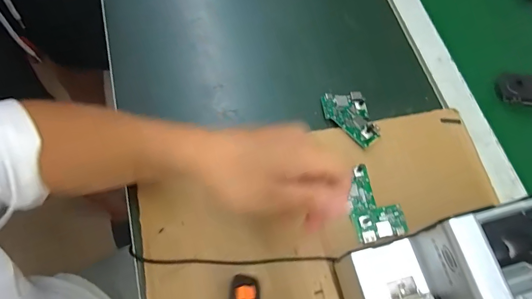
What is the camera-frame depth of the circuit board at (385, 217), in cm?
40.0
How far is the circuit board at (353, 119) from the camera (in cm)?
44.5
